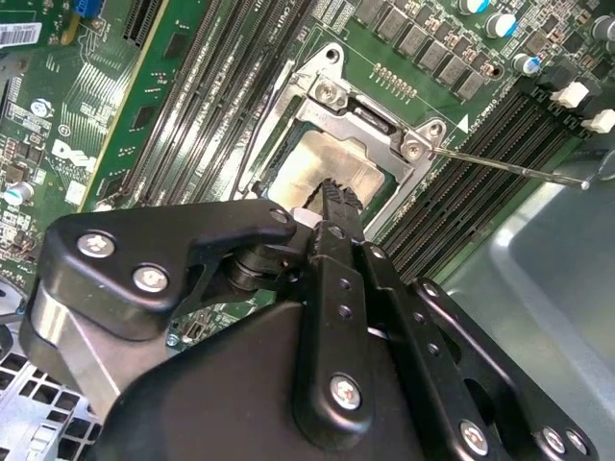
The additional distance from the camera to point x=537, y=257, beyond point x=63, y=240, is 11 centimeters.
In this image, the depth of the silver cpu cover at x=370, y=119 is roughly 16 centimeters.
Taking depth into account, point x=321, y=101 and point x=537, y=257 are 12 centimeters apart.
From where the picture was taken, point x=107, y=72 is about 15 centimeters away.
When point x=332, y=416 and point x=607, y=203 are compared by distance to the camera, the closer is point x=332, y=416.
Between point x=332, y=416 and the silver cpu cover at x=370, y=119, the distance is 13 centimeters.
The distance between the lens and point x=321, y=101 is 16 centimeters.
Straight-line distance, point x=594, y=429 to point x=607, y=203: 9 centimeters.
